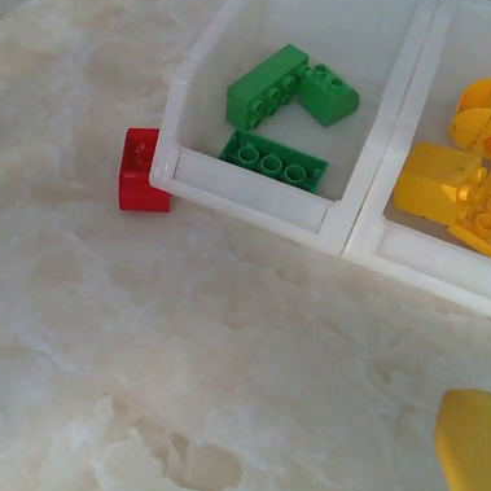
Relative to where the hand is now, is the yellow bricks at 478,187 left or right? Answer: right
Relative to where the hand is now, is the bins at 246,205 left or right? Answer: right
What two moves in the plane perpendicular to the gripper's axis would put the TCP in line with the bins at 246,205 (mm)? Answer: 35 to the right and 46 down
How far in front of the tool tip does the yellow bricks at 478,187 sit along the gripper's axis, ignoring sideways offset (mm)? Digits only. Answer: 213
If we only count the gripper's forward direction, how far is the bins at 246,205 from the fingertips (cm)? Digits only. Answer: 20.1
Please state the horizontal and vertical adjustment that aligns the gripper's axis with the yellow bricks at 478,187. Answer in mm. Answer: 175 to the right and 39 down
